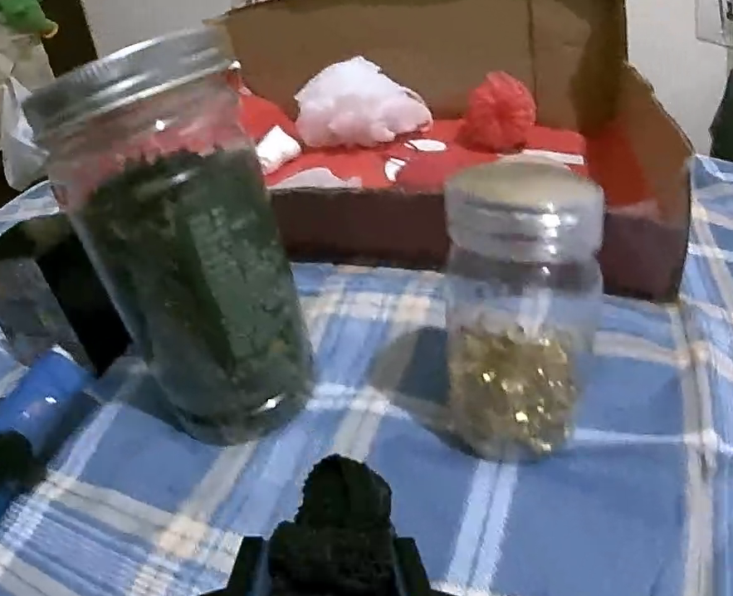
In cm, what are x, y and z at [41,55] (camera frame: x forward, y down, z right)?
(118.3, -80.4, -91.7)

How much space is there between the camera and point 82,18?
1334 mm

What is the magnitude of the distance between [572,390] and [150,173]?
0.12 m

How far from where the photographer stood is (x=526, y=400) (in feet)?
0.44

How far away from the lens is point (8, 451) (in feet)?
0.45

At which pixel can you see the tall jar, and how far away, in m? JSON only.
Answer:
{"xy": [193, 264], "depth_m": 0.128}

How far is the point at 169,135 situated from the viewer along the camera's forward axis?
0.11 metres

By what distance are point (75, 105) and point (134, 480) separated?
0.401 feet

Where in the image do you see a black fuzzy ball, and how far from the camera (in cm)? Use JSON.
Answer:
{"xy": [334, 563], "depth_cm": 9.8}

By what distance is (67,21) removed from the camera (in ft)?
4.18

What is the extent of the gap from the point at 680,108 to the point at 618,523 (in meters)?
1.31

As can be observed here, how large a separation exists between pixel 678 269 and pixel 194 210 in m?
0.19

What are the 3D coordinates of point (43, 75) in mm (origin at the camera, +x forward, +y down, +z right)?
(1212, -744, -921)

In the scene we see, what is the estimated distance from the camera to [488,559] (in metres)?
0.12

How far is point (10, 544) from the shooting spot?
131 mm

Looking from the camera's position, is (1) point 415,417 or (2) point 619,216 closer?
(1) point 415,417

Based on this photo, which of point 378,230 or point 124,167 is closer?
point 124,167

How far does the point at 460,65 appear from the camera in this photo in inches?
16.15

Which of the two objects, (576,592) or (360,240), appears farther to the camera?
(360,240)
